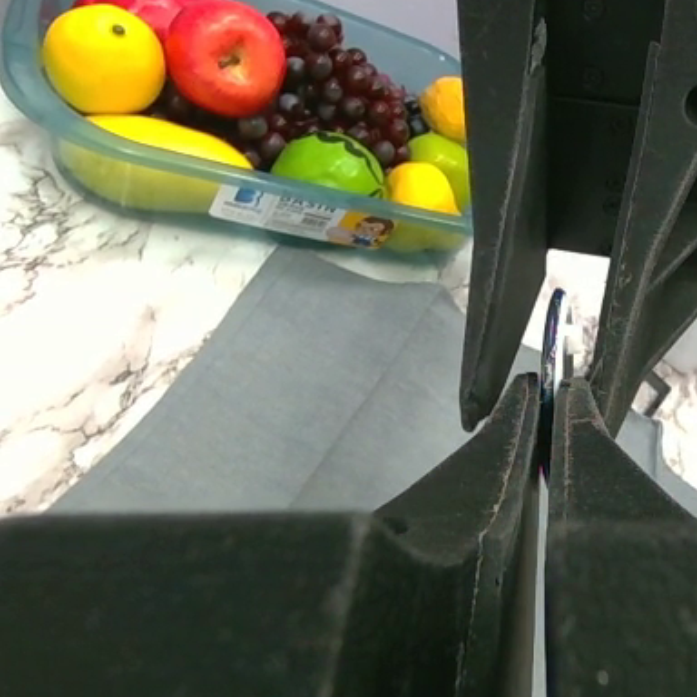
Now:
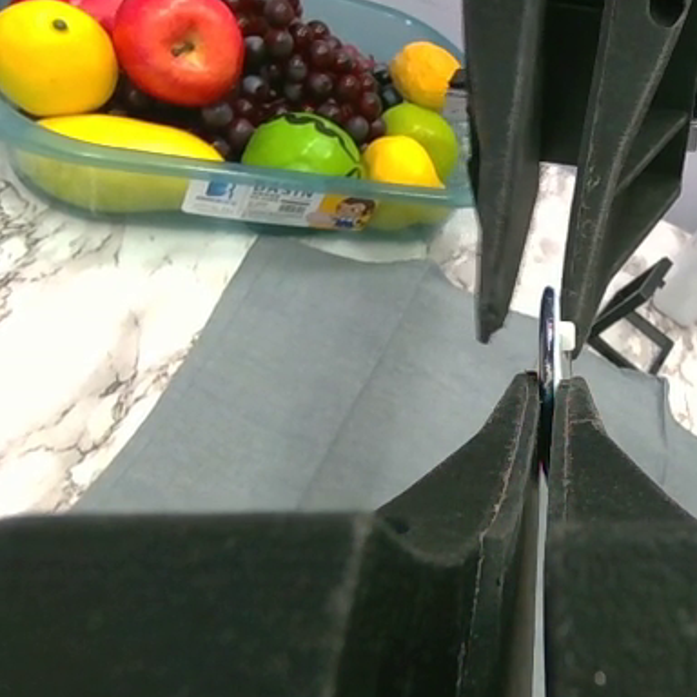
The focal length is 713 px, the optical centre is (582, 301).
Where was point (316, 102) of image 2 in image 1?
[347, 124]
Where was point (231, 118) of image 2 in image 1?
[265, 132]
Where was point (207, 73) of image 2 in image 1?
[249, 87]
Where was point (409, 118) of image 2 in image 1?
[434, 148]
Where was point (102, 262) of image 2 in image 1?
[127, 255]
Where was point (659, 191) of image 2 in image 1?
moved
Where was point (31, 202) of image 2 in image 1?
[67, 193]
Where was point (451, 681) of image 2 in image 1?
on the gripper
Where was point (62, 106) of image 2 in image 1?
[109, 104]
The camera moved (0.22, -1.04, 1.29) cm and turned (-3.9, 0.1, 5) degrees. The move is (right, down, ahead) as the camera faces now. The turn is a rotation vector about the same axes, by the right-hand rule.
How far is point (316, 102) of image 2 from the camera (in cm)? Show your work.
Same point in image 1: (347, 124)
Lens distortion: small
Corrected for the turn = (347, 124) rotated by (3.9, -0.1, -5) degrees = (324, 93)
Disparity in y = 93 − 102 = -9 px, too small to triangulate
Depth by eye ≈ 54.9 cm
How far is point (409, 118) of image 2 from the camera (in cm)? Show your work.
Same point in image 1: (434, 148)
Lens distortion: small
Corrected for the turn = (434, 148) rotated by (3.9, -0.1, -5) degrees = (415, 110)
Disparity in y = 110 − 118 = -8 px, too small to triangulate
Depth by eye ≈ 59.8 cm
